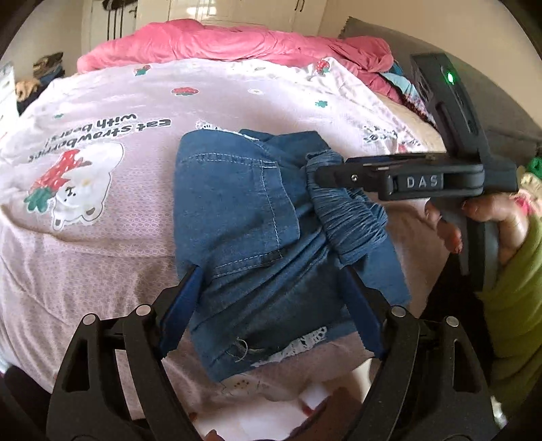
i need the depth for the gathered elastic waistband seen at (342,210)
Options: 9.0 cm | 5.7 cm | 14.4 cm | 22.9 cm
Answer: 14.4 cm
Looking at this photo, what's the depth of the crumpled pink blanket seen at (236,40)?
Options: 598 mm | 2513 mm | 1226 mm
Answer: 598 mm
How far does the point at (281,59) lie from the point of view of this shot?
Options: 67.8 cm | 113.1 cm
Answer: 67.8 cm
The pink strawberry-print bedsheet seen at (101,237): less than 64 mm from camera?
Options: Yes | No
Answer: No
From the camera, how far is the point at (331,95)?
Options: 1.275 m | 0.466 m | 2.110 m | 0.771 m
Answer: 0.466 m
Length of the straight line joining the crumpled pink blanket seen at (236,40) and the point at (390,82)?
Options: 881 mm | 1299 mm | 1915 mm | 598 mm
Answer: 881 mm
